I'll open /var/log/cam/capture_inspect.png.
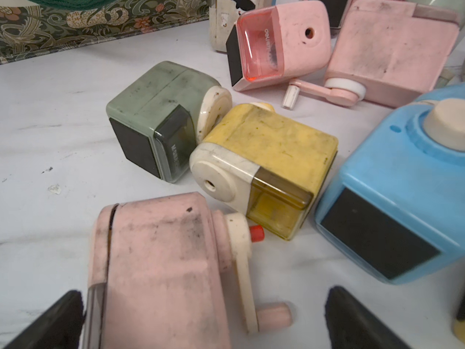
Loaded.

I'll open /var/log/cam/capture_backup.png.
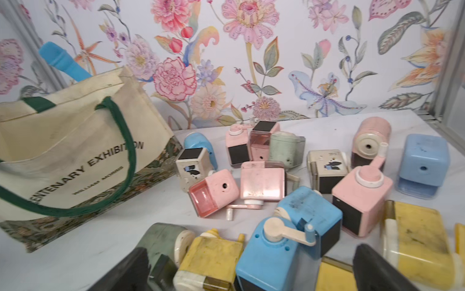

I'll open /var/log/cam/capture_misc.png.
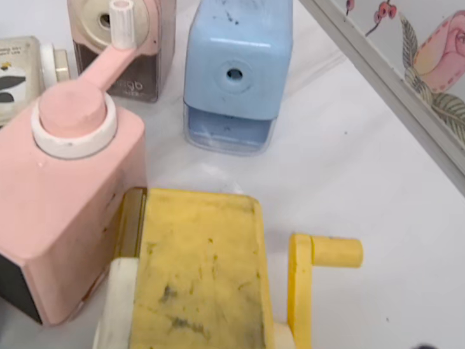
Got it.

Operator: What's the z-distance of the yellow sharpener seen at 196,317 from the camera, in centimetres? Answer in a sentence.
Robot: The z-distance from the camera to the yellow sharpener seen at 196,317 is 15 cm.
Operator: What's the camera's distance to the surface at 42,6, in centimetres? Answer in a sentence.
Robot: The distance between the lens and the surface at 42,6 is 34 cm.
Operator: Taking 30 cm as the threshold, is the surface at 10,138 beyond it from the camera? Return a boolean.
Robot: false
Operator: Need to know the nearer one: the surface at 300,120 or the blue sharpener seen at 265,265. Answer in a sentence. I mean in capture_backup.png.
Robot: From the camera's viewpoint, the closer of the surface at 300,120 and the blue sharpener seen at 265,265 is the blue sharpener seen at 265,265.
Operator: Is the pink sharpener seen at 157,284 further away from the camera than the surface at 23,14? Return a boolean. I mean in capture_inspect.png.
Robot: false
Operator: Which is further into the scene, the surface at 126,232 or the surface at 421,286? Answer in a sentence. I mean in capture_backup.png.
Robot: Between the surface at 126,232 and the surface at 421,286, the greater distance from the camera belongs to the surface at 126,232.
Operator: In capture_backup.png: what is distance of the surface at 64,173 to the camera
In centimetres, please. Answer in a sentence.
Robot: The camera sees the surface at 64,173 at a depth of 35 cm.
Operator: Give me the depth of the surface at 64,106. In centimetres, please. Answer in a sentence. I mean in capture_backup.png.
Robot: The estimated depth of the surface at 64,106 from the camera is 39 cm.
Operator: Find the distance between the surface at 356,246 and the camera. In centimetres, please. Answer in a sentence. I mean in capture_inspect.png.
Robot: The estimated depth of the surface at 356,246 from the camera is 15 cm.
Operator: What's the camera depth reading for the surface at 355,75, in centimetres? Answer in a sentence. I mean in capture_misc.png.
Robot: The distance between the lens and the surface at 355,75 is 32 cm.
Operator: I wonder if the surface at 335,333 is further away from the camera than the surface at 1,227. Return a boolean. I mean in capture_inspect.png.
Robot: false
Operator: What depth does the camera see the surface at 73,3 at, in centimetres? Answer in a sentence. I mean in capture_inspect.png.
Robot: The surface at 73,3 lies at roughly 27 cm from the camera.
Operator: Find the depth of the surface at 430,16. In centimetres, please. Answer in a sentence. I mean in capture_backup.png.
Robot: The surface at 430,16 sits 44 cm from the camera.
